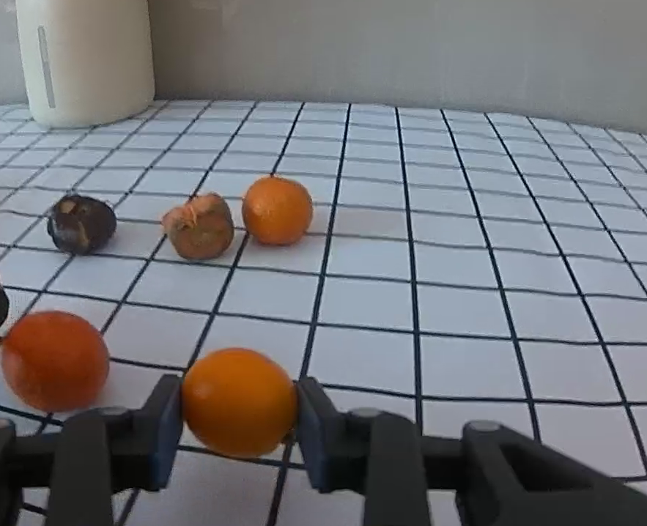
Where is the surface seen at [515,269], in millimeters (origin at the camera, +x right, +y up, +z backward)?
(108, -4, -293)

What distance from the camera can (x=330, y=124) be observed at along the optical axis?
482 millimetres

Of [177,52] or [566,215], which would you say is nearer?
[566,215]

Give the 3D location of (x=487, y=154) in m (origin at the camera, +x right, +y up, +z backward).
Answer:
(0.140, 0.090, -0.440)

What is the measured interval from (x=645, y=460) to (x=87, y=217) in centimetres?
29.8

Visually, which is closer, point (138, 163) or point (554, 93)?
point (138, 163)

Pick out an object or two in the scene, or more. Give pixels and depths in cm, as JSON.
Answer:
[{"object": "larger orange", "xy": [54, 361], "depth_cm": 17.4}]

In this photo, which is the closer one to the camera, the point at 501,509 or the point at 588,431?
the point at 501,509

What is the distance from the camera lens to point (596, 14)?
1.570 ft

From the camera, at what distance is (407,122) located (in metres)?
0.494

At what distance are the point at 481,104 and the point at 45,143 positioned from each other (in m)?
0.435

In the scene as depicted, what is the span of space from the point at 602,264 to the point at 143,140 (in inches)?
14.58

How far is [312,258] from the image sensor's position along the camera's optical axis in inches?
11.62

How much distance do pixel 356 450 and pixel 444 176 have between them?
32.4cm

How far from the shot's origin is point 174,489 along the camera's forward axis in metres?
0.167

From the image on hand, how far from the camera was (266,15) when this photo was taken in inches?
20.28

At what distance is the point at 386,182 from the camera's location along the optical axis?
38.0cm

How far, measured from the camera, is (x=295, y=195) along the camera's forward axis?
11.50 inches
